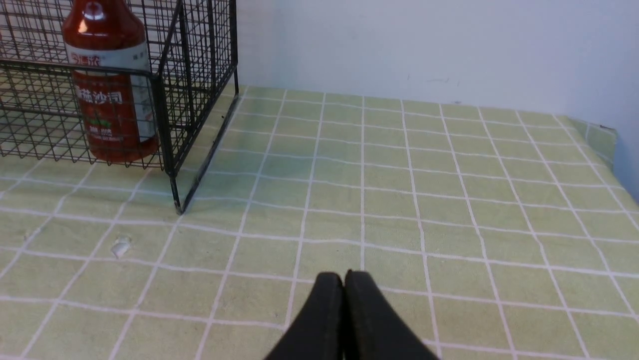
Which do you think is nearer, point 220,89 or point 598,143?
point 220,89

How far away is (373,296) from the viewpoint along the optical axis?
0.099m

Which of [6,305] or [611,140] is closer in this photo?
[6,305]

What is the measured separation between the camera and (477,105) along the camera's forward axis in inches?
22.61

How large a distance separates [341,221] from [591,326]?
0.194 meters

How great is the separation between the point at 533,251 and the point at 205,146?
0.316m

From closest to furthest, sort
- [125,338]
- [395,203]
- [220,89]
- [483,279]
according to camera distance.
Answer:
[125,338] < [483,279] < [395,203] < [220,89]

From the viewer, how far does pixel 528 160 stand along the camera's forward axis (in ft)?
1.566

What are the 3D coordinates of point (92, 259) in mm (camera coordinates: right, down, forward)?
(-171, 52, 330)

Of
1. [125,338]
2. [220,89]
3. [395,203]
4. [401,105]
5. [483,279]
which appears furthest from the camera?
[401,105]

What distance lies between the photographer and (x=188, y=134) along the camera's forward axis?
0.387 m

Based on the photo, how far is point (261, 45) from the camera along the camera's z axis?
1.791 feet

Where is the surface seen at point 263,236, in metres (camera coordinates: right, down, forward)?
(-0.053, 0.038, 0.362)

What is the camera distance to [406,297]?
1.057 feet

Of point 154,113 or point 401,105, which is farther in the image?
point 401,105

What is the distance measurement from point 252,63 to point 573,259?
1.341ft

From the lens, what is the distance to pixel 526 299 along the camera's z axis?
326 millimetres

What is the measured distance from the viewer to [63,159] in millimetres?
422

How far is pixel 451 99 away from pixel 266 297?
1.230ft

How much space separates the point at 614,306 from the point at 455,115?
28.7 centimetres

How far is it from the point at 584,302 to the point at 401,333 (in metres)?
0.302

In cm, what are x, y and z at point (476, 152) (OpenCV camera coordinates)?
(15.7, -3.8, 48.5)

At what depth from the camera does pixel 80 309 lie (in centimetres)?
29.5
